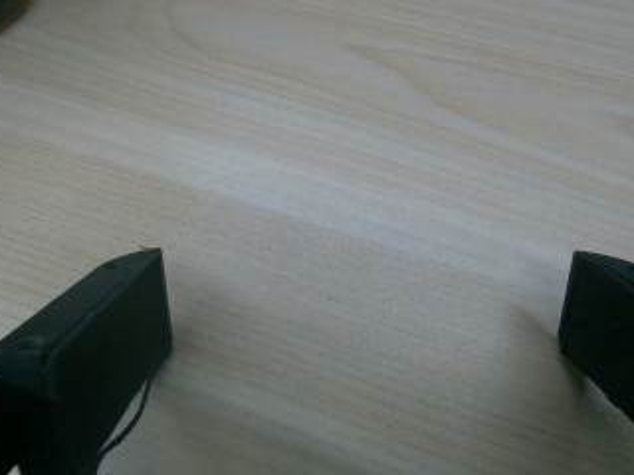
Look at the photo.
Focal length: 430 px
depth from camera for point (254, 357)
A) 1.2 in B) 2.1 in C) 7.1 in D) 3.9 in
D
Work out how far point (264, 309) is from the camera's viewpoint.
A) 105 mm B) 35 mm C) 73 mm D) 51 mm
A
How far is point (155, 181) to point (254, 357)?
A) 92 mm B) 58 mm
B
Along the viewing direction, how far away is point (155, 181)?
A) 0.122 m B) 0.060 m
A
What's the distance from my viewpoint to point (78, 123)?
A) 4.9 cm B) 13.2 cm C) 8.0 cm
B
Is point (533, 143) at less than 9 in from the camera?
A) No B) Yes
B
